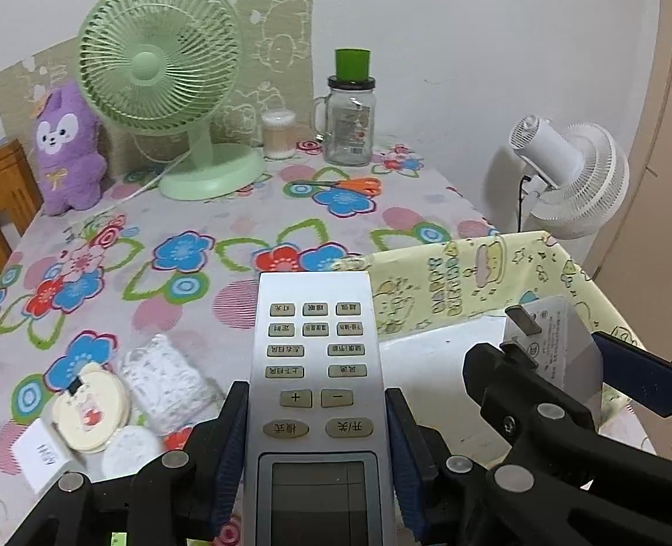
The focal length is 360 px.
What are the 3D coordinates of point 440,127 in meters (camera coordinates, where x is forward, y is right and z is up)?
(0.716, 0.229, 0.319)

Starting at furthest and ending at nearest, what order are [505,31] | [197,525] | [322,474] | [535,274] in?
[505,31]
[535,274]
[322,474]
[197,525]

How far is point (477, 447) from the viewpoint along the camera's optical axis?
0.220m

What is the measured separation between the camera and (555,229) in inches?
26.75

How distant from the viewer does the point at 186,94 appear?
35.4 cm

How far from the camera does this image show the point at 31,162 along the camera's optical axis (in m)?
0.480

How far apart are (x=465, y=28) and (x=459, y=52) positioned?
5.7 centimetres

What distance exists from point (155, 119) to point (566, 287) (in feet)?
1.541

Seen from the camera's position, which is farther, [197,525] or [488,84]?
[488,84]

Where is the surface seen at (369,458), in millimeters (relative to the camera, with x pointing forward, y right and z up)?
(93, 10, -53)

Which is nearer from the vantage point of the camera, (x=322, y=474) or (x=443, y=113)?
(x=322, y=474)

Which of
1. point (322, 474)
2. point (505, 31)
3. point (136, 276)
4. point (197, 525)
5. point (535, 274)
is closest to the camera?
point (197, 525)

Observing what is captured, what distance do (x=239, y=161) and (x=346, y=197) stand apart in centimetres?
18.4

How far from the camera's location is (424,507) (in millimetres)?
63

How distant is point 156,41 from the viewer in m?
0.298

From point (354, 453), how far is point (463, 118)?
785mm

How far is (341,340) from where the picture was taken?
4.74 inches

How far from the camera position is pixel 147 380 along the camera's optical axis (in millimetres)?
251

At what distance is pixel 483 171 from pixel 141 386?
2.799 feet

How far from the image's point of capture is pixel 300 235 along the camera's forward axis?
16.47 inches

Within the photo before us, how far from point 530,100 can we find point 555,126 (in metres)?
0.131

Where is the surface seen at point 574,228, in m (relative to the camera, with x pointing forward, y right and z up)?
(0.631, 0.504, 0.102)

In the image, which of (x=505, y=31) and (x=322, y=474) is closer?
(x=322, y=474)
